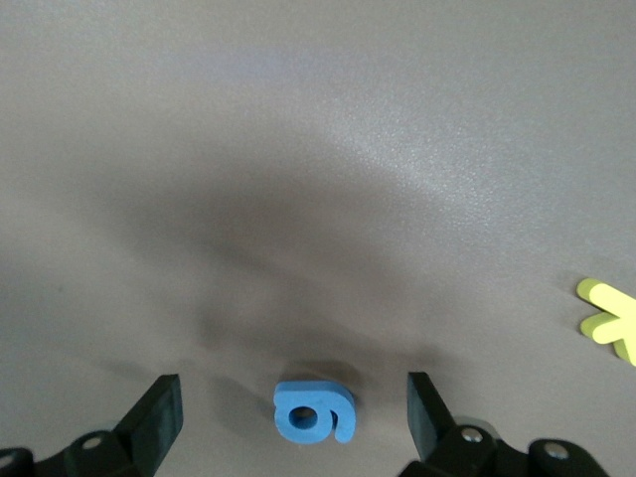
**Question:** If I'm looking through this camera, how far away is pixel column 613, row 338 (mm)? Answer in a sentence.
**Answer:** It's about 146 mm away.

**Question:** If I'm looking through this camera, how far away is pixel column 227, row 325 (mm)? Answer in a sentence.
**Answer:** It's about 161 mm away.

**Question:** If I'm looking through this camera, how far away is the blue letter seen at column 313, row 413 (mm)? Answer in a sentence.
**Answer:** It's about 161 mm away.

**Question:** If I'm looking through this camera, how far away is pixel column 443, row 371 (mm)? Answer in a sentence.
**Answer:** It's about 159 mm away.

